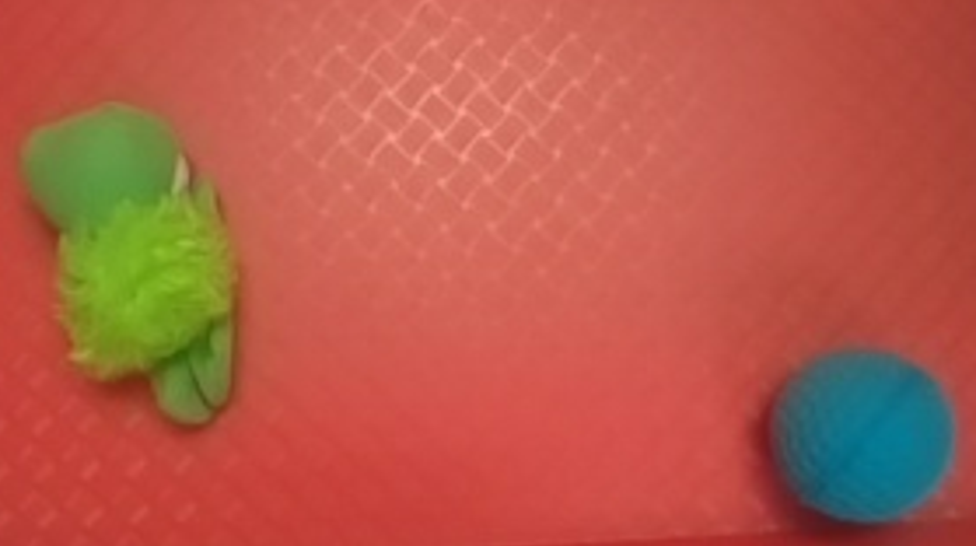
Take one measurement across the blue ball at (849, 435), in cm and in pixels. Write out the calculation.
Actual span ≈ 4.2 cm
Edges: (767, 435), (953, 435)
Apparent span = 953 - 767 = 186 px
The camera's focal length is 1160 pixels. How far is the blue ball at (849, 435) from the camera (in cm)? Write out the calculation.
Distance = focal length * actual span / apparent span = 1160 * 4.2 / 186 = 26.2 cm
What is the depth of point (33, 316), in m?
0.288
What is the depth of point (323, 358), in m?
0.288
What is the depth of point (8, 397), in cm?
28.6
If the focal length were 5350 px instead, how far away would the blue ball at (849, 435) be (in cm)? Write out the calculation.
Distance = focal length * actual span / apparent span = 5350 * 4.2 / 186 = 120.8 cm
